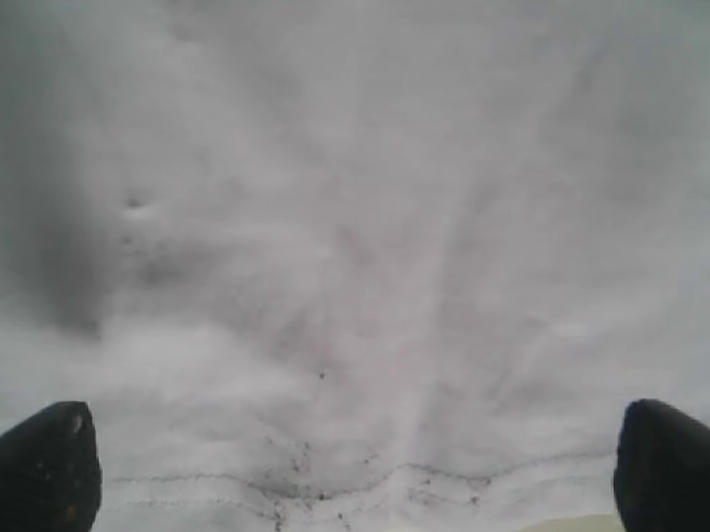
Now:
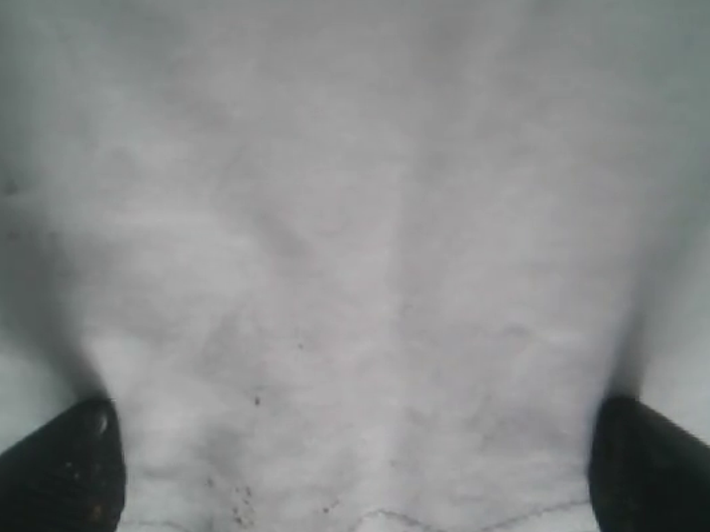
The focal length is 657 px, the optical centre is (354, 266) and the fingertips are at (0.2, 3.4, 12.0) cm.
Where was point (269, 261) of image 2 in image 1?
[338, 266]
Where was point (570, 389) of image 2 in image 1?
[574, 369]
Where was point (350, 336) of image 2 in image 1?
[399, 325]
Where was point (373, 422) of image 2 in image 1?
[410, 393]
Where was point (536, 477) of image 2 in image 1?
[538, 435]
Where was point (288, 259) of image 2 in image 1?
[354, 265]
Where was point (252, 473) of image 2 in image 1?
[311, 431]
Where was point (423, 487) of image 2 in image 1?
[447, 443]
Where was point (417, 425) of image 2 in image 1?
[446, 395]
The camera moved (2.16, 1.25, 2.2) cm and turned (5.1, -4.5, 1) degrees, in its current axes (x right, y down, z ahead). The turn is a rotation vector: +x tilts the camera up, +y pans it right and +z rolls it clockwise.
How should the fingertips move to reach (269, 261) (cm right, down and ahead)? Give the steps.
Match in image 1: (338, 266)
Lens distortion: small
Corrected for the turn = (338, 266) rotated by (-5.1, 4.5, -1) degrees = (390, 325)
Disparity in x = 390 − 269 = 121 px
Pixels from centre = 390 − 354 = 36 px
Depth = (focal length × move right − pixels from centre × move ahead) / disparity = (657 × 2.16 − 36 × 2.2) / 121 = (1419.12 − 79.2) / 121 = 1339.92 / 121 = 11.1 cm
Right of the camera = (x − centre x) × depth / focal length = (269 − 354) × 11.1 / 657 = -1.4 cm
Down from the camera = (y − centre y) × depth / focal length = (261 − 266) × 11.1 / 657 = -0.1 cm
Offset = (right, down, depth) − fingertips = (-1.4, -0.1, 11.1) − (0.2, 3.4, 12.0) = (-1.6, -3.5, -0.9) cm
Between the fingers? no
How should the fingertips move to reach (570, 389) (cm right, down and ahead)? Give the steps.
Match in image 1: (574, 369)
Lens distortion: small
Corrected for the turn = (574, 369) rotated by (-5.1, 4.5, -1) degrees = (640, 430)
Disparity in x = 640 − 570 = 70 px
Pixels from centre = 640 − 354 = 286 px
Depth = (focal length × move right − pixels from centre × move ahead) / disparity = (657 × 2.16 − 286 × 2.2) / 70 = (1419.12 − 629.2) / 70 = 789.92 / 70 = 11.3 cm
Right of the camera = (x − centre x) × depth / focal length = (570 − 354) × 11.3 / 657 = 3.7 cm
Down from the camera = (y − centre y) × depth / focal length = (389 − 266) × 11.3 / 657 = 2.1 cm
Offset = (right, down, depth) − fingertips = (3.7, 2.1, 11.3) − (0.2, 3.4, 12.0) = (3.5, -1.3, -0.7) cm
Between the fingers? maybe
